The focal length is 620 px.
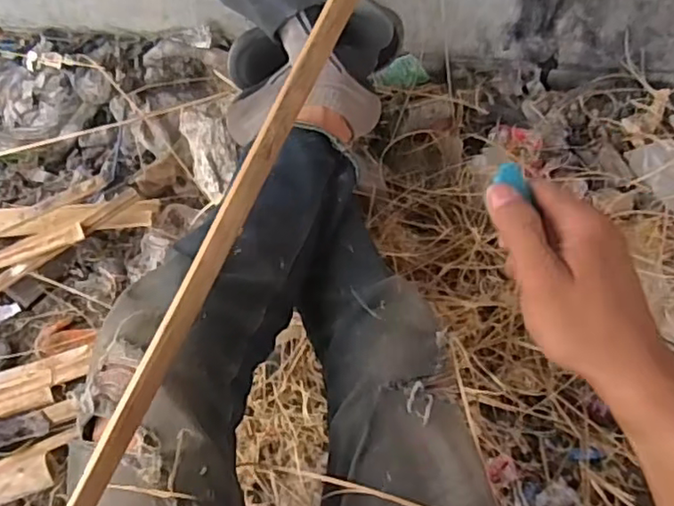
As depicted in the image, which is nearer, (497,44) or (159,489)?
(159,489)

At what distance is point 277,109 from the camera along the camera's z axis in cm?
35.7

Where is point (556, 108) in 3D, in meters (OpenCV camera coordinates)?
(0.369, -0.246, 1.084)

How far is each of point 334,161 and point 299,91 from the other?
1.307 ft

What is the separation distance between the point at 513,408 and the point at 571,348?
508 mm

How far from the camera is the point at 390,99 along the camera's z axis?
108.4cm

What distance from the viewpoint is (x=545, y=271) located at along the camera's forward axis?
34.6 centimetres

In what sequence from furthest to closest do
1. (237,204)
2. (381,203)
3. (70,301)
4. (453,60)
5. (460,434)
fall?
(453,60) > (381,203) > (70,301) > (460,434) > (237,204)

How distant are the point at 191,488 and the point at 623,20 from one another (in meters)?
0.97

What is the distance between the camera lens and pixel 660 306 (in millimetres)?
948

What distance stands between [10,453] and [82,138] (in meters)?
0.51

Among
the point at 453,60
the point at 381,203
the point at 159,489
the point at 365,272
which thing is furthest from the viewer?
the point at 453,60

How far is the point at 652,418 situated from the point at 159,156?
2.725 feet

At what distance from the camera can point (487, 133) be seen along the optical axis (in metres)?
1.08

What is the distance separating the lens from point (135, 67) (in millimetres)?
1008

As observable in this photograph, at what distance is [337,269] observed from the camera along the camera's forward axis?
68.8 cm

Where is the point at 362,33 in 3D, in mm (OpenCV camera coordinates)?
(34, -300, 857)

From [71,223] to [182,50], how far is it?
1.186 ft

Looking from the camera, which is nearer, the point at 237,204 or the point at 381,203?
the point at 237,204

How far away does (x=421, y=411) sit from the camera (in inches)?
21.29

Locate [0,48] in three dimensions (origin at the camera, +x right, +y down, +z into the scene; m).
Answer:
(-0.587, -0.356, 1.051)

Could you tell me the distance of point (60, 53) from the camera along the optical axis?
1.03m

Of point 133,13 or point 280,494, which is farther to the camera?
point 133,13
